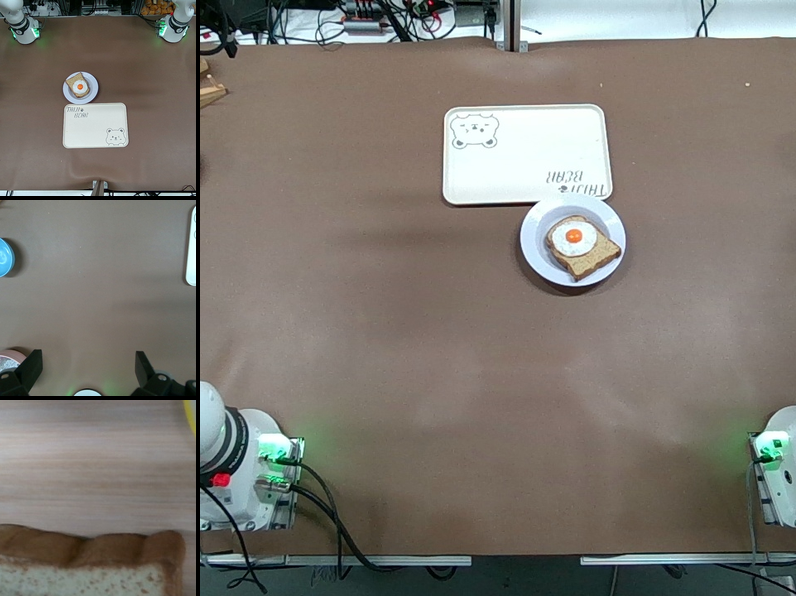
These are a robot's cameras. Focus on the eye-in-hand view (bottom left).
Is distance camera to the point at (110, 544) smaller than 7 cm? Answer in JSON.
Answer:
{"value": false}
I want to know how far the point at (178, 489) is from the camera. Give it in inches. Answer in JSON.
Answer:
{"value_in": 4.9}
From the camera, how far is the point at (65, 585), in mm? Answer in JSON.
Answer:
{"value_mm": 137}
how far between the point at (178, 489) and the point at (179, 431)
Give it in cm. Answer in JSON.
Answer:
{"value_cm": 2.2}
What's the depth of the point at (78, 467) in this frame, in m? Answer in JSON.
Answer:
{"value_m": 0.131}
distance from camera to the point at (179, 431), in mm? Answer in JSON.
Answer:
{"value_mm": 114}
